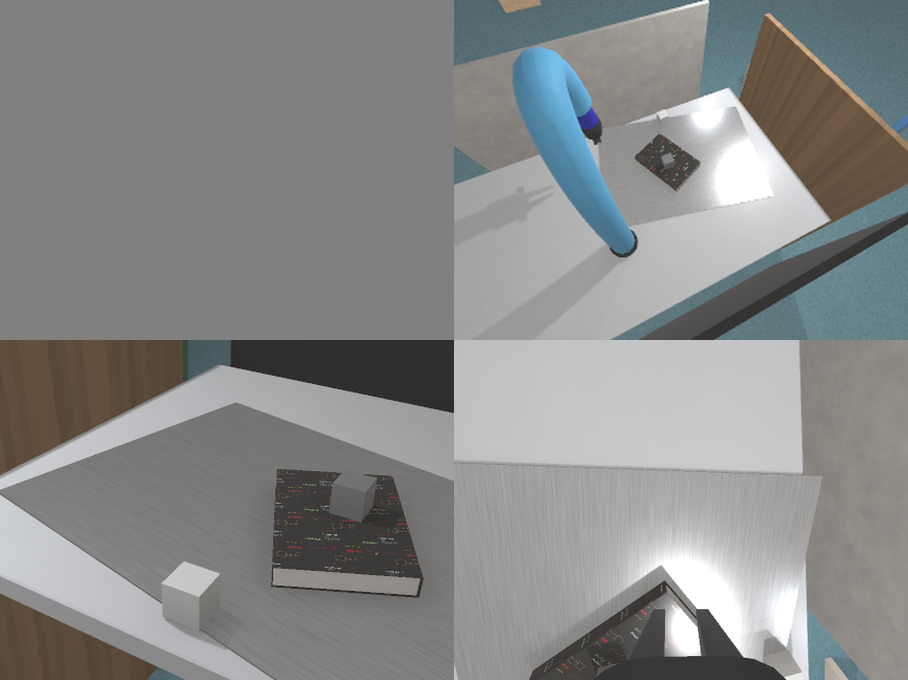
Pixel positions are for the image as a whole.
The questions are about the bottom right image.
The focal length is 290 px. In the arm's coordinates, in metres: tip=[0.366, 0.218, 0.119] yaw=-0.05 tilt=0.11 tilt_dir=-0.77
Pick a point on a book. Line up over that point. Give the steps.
Book: pixel (622, 637)
Spot straight below the gripper: (661, 511)
Error right in the picture ≈ -0.046 m
Error up in the picture ≈ -0.145 m
Picture right, in the arm's axes = (cos(yaw), sin(yaw)) = (cos(-0.05), sin(-0.05)) = (0.999, -0.050)
Picture up, in the arm's axes = (-sin(yaw), cos(yaw)) = (0.050, 0.999)
Move = error right × picture right + error up × picture up = -0.046 × (0.999, -0.050) + (-0.145) × (0.050, 0.999) = (-0.053, -0.143) m
New position = tip + move = (0.366, 0.218) + (-0.053, -0.143) = (0.313, 0.075) m
Length of the move = √((-0.053)² + (-0.143)²) = 0.153 m
Lined up before moving (within 0.02 m)? 0.153 ≥ 0.02, so no
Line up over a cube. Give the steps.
Cube: pixel (784, 665)
Spot straight below the gripper: (661, 511)
Error right in the picture ≈ 0.166 m
Error up in the picture ≈ -0.212 m
Picture right, in the arm's axes = (cos(yaw), sin(yaw)) = (cos(-0.05), sin(-0.05)) = (0.999, -0.050)
Picture up, in the arm's axes = (-sin(yaw), cos(yaw)) = (0.050, 0.999)
Move = error right × picture right + error up × picture up = 0.166 × (0.999, -0.050) + (-0.212) × (0.050, 0.999) = (0.155, -0.220) m
New position = tip + move = (0.366, 0.218) + (0.155, -0.220) = (0.521, -0.002) m
Length of the move = √(0.155² + (-0.220)²) = 0.269 m
Lined up before moving (within 0.02 m)? 0.269 ≥ 0.02, so no
